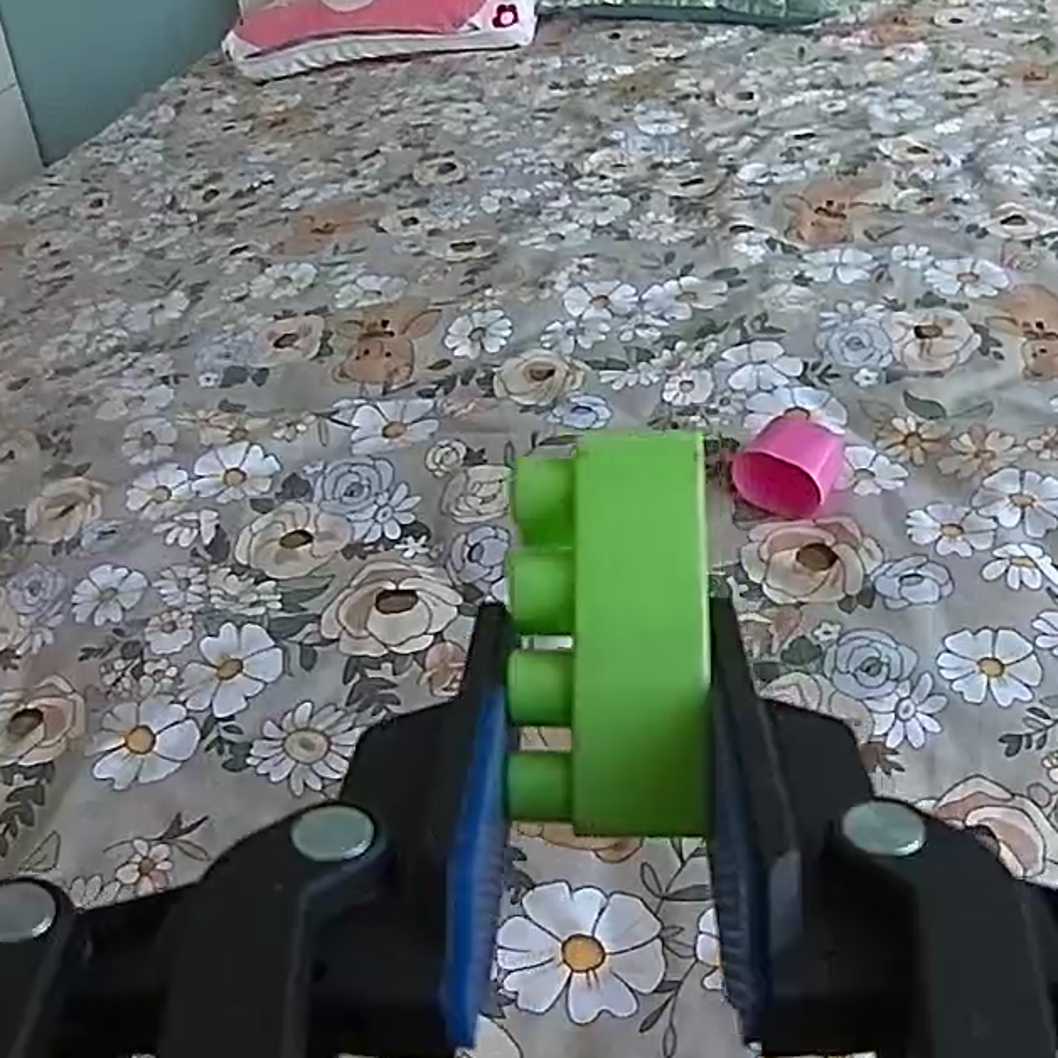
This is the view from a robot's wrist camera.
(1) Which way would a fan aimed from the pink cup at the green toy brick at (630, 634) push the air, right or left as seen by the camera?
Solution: Left.
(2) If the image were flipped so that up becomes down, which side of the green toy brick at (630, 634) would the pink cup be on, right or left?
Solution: Right.
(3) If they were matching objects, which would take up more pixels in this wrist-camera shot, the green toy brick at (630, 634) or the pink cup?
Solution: The green toy brick.
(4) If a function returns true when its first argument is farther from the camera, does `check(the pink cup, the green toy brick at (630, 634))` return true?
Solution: Yes.
